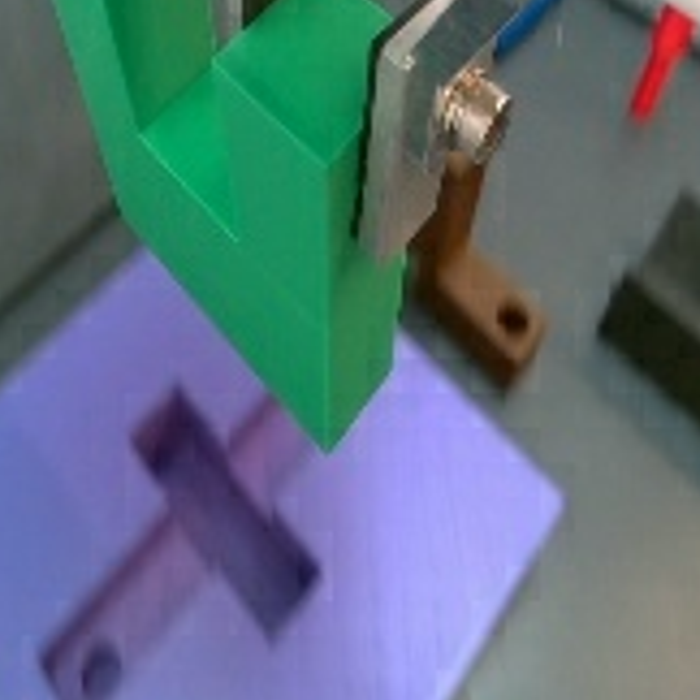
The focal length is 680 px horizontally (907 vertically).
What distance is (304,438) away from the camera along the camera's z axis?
347 millimetres

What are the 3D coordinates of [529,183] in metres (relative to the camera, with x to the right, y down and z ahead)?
(0.125, -0.088, 0.485)

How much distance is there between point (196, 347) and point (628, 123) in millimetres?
356

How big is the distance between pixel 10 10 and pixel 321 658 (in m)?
0.336

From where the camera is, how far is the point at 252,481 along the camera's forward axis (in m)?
0.341

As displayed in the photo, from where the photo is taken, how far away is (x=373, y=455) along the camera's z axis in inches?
13.10

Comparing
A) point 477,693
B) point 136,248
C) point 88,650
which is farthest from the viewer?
point 136,248

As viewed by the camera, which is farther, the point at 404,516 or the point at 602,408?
the point at 602,408

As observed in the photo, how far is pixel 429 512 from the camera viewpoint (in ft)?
1.061

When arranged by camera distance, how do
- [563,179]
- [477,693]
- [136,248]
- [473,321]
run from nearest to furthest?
[477,693] → [473,321] → [136,248] → [563,179]

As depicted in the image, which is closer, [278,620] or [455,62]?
[455,62]

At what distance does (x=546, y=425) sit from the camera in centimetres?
40.9

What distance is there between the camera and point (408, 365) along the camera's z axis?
1.161ft

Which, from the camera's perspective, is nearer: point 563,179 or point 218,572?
point 218,572

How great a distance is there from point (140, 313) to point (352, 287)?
22.9cm

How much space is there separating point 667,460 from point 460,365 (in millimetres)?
122

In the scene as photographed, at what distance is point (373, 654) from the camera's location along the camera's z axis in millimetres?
295

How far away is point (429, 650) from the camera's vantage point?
29.8 centimetres

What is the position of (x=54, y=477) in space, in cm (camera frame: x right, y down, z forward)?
(-14.1, 4.6, 31.4)

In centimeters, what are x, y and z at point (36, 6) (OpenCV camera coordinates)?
(-19.6, -16.2, 39.8)

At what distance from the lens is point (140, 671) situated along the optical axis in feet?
0.932

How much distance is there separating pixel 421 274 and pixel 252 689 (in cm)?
21.3

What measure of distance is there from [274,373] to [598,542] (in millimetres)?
250
